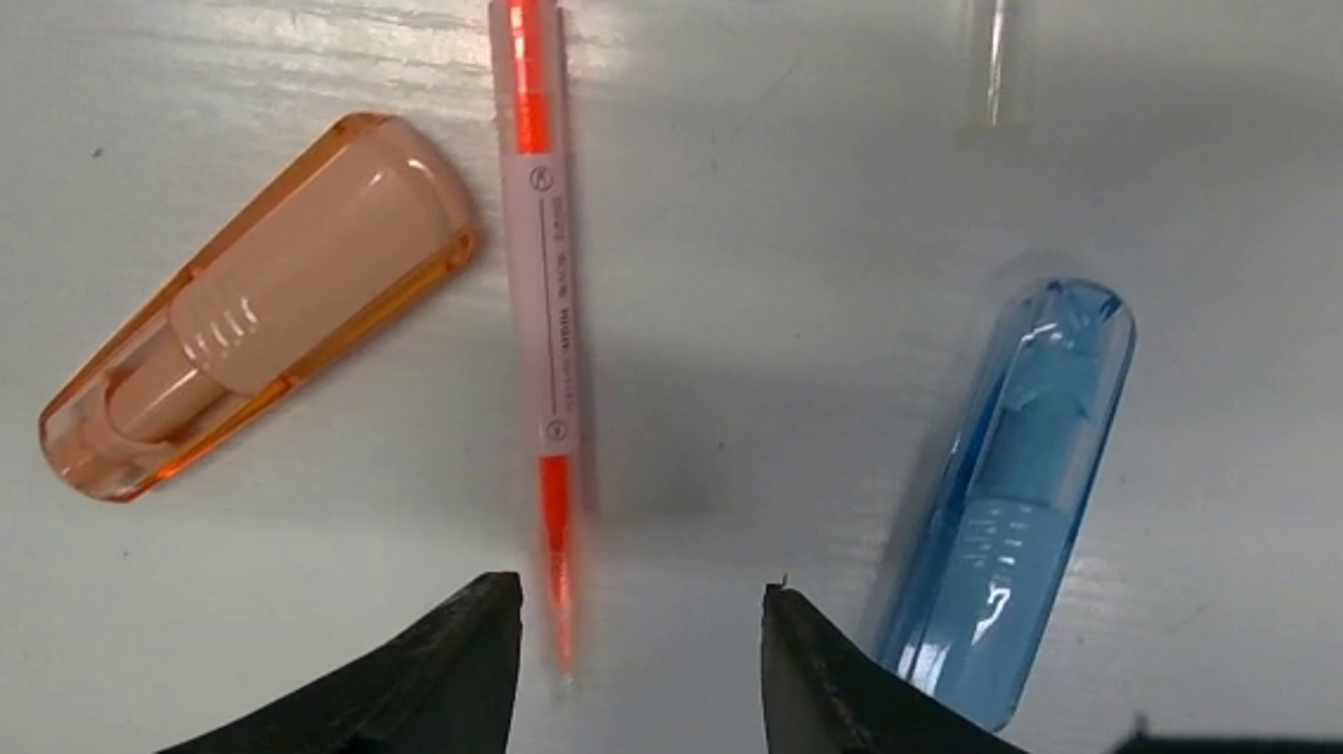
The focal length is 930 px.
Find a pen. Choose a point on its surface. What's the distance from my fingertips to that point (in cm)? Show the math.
Where the fingertips would meet: pixel (633, 601), depth ≈ 14.9 cm
Pen: pixel (526, 17), depth ≈ 13.6 cm
Ahead = object depth − fingertip depth = 13.6 − 14.9 = -1.3 cm
Right of the fingertips ≈ -1.5 cm
Down from the fingertips ≈ -8.7 cm
Total distance = √(ahead² + right² + down²) = √((-1.3)² + (-1.5)² + (-8.7)²) = 8.9 cm
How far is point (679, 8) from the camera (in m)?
0.140
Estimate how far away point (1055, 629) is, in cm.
18.0
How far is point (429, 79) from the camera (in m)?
0.143
